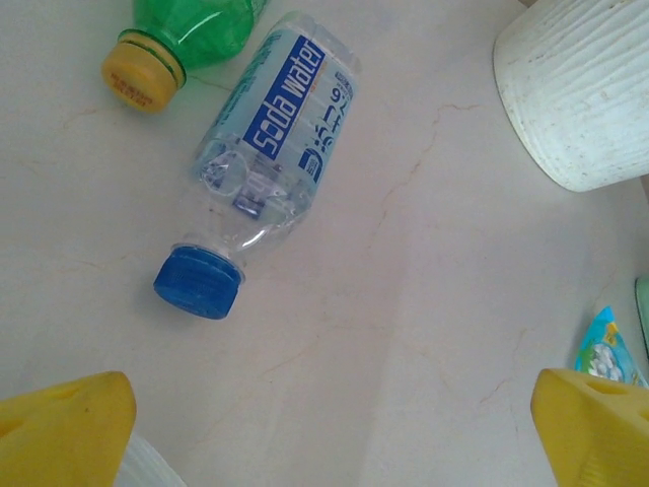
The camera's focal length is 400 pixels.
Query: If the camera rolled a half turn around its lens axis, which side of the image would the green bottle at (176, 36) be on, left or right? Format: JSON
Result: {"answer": "right"}
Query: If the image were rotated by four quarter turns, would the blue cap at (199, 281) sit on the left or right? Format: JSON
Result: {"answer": "left"}
